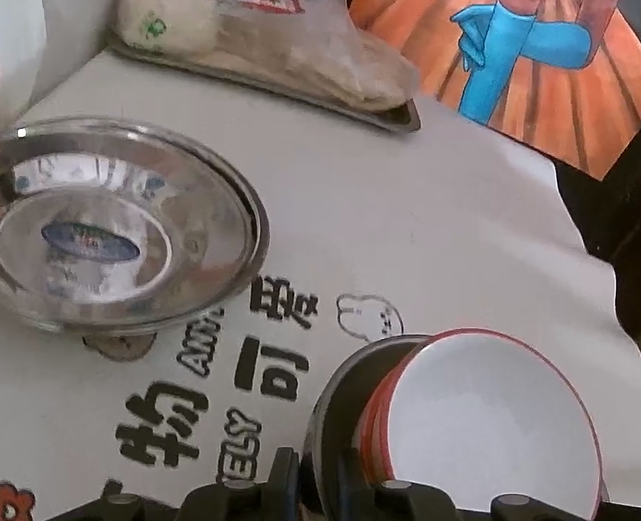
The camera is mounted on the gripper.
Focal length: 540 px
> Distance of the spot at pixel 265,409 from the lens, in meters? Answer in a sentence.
Relative to the camera, the spot at pixel 265,409 sits at a depth of 0.224m.
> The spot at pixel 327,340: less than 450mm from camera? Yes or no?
Yes.
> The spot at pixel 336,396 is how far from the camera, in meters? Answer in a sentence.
In this image, the depth of the spot at pixel 336,396 is roughly 0.162m.
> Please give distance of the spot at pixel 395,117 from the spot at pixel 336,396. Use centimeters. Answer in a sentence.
As the crow flies, the spot at pixel 395,117 to the spot at pixel 336,396 is 38.7cm.
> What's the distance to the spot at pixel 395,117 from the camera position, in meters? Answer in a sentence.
The z-distance from the camera to the spot at pixel 395,117 is 0.500m.
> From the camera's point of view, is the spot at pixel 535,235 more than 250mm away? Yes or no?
Yes.
